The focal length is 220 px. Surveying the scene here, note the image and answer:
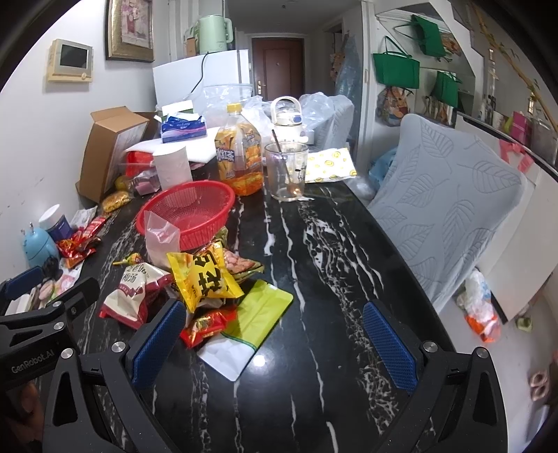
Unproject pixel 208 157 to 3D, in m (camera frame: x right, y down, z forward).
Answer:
(-0.161, -0.196, 0.482)

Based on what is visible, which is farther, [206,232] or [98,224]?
[98,224]

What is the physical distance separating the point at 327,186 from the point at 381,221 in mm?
250

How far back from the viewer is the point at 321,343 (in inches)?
8.50

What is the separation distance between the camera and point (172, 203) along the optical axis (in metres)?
0.403

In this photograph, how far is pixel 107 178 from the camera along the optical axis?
46.3 cm

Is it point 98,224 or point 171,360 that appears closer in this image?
point 171,360

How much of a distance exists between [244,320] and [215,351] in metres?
0.049

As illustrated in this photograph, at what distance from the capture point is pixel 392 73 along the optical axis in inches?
48.10

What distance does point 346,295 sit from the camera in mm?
263

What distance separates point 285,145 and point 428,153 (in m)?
0.414

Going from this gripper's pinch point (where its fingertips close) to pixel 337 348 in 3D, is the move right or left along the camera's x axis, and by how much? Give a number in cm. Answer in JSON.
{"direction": "right", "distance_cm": 6.8}

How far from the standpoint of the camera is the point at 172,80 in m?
0.784

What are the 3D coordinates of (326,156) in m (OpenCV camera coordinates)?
(0.130, -0.202, 0.496)

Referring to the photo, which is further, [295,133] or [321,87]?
[321,87]

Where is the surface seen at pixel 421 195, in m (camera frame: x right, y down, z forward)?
(0.404, -0.118, 0.485)

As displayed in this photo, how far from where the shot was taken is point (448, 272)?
38.6cm

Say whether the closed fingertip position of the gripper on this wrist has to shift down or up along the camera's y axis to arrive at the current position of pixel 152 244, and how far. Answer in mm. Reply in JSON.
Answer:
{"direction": "up", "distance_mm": 28}

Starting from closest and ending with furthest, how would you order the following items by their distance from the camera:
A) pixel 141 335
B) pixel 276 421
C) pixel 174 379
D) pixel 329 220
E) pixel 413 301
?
pixel 141 335 < pixel 276 421 < pixel 174 379 < pixel 413 301 < pixel 329 220

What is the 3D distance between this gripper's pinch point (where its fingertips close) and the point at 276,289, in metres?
0.143

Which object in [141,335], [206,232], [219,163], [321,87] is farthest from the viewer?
[321,87]

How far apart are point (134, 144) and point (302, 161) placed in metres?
0.559

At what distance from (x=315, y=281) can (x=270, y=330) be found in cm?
9.3

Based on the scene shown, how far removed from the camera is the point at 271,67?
285.0cm

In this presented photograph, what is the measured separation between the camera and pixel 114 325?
0.223 metres

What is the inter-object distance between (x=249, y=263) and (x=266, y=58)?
13.032ft

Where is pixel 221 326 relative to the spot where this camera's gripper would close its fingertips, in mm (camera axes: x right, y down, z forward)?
(-58, 58, 83)
